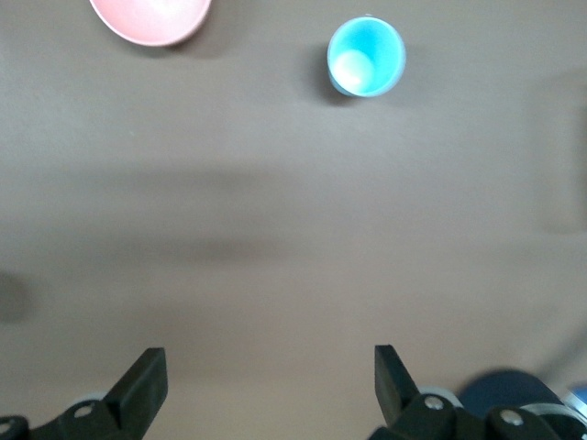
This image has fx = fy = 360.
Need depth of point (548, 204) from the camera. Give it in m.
0.487

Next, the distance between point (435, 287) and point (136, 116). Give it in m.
0.471

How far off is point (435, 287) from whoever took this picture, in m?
0.510

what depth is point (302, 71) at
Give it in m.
0.447

